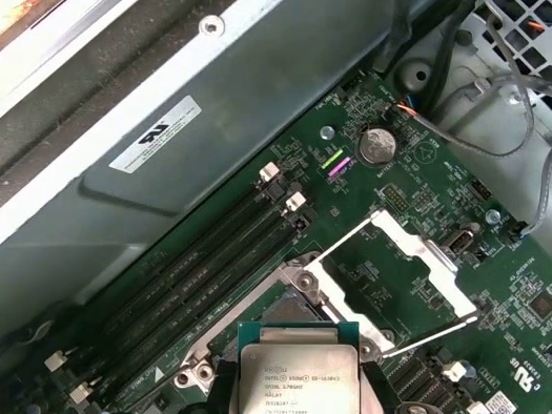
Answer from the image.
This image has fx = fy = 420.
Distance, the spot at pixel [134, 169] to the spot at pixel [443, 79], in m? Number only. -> 0.195
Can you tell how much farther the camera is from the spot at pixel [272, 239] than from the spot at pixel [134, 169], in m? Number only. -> 0.094
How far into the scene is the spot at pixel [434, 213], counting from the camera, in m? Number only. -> 0.226
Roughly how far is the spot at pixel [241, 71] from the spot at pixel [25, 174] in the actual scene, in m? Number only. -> 0.070
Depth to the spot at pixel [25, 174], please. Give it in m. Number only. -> 0.078
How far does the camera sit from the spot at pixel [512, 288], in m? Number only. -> 0.222
